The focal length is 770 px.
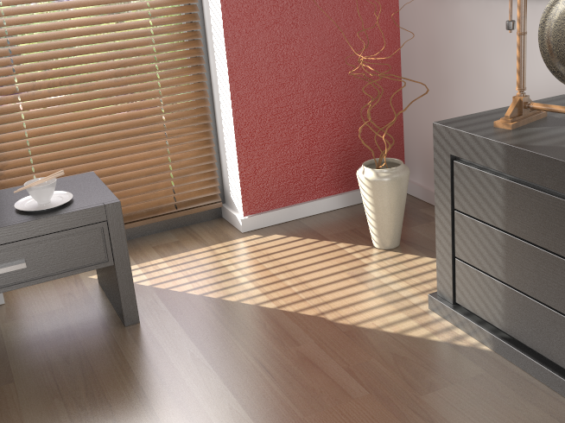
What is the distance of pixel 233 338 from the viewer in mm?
2361

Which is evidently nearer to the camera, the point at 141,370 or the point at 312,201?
the point at 141,370

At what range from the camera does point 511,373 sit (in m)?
2.06

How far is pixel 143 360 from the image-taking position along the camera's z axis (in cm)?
228

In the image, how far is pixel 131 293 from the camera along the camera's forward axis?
2.47 metres

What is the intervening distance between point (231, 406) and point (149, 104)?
4.76 ft

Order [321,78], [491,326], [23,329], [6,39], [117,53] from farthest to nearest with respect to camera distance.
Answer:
1. [321,78]
2. [117,53]
3. [6,39]
4. [23,329]
5. [491,326]

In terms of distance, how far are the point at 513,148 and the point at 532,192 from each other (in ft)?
0.40

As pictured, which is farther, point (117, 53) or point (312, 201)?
point (312, 201)

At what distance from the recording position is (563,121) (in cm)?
211

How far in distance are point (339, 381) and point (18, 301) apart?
1.28 metres

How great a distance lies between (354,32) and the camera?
316 centimetres

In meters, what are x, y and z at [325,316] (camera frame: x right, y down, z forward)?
(0.14, 0.33, 2.45)

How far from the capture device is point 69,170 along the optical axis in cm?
300

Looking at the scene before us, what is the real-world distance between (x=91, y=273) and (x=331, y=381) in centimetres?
121

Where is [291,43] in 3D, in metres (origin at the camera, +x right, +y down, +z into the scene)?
(0.04, -0.68, 3.06)

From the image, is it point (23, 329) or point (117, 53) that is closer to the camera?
point (23, 329)

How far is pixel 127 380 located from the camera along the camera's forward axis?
2.19 meters

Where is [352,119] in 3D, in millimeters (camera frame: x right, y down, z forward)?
(302, -395, 3277)

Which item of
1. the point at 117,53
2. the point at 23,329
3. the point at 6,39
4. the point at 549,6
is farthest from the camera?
the point at 117,53

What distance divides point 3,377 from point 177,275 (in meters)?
0.76

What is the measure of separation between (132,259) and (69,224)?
2.35ft

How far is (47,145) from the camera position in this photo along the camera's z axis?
9.66 feet
